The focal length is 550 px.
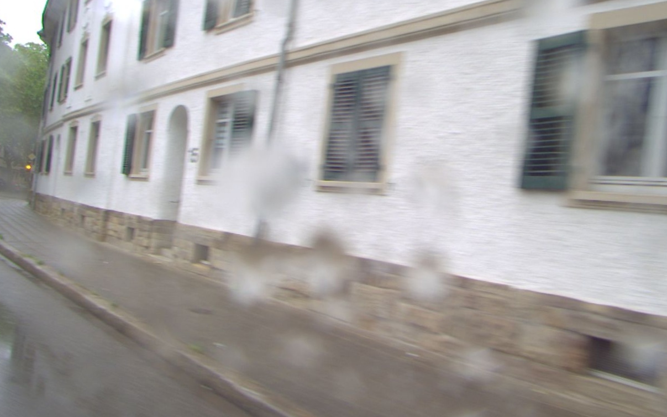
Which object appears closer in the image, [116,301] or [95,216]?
[116,301]

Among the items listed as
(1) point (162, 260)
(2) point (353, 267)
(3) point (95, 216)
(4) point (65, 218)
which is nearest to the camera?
(2) point (353, 267)

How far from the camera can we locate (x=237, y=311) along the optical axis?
7.57 m

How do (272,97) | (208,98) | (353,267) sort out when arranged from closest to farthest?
1. (353,267)
2. (272,97)
3. (208,98)

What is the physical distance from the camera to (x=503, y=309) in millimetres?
5513

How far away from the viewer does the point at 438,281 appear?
6.21 m

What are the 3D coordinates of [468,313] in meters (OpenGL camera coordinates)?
(1.48, -1.11, -5.83)

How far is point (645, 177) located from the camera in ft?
16.2

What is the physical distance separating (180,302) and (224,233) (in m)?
2.47

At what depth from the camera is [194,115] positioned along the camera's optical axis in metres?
11.8

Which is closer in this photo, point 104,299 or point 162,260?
point 104,299

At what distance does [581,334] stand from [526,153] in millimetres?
1846

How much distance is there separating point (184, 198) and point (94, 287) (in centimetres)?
355

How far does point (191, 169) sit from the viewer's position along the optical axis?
11714mm

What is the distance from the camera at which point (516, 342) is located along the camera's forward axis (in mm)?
5336

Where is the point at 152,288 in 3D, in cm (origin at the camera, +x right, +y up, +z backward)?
(-287, -123, -899)

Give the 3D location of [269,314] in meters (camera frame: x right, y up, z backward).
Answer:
(-0.87, -1.40, -7.51)

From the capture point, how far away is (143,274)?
10.5m

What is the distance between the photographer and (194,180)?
37.9ft

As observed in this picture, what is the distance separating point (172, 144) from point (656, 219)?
10.8 metres

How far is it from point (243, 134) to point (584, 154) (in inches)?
244

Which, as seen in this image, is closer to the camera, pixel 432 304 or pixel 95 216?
pixel 432 304

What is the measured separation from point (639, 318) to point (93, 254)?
11492mm
